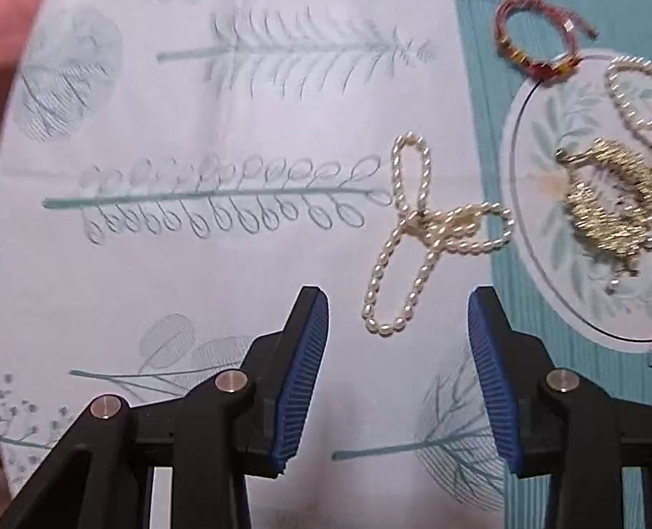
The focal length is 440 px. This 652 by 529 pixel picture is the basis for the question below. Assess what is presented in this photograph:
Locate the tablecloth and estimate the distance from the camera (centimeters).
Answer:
(241, 131), 21.7 centimeters

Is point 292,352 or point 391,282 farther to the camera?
point 391,282

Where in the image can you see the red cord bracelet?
[536, 42]

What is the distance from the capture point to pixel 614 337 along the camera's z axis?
20.8 centimetres

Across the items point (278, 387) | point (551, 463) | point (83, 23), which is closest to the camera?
point (551, 463)

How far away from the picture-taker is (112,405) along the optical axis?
79 millimetres

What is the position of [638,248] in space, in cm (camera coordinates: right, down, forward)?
(17.7, -0.1, 20.5)

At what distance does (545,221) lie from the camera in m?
0.21

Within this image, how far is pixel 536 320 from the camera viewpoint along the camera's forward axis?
0.682ft

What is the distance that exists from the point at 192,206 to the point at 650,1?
380 millimetres

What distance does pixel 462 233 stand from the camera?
0.690ft

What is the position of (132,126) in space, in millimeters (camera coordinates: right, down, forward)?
(-109, -70, 216)

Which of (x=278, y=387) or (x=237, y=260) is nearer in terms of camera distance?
(x=278, y=387)

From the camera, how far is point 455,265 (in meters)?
0.21

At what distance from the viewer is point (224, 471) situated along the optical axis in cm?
6.5

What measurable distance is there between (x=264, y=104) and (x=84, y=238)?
12.2 centimetres

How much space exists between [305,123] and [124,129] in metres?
0.10

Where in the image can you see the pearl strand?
(422, 230)

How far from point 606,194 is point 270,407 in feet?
0.76

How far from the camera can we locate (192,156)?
0.21 meters
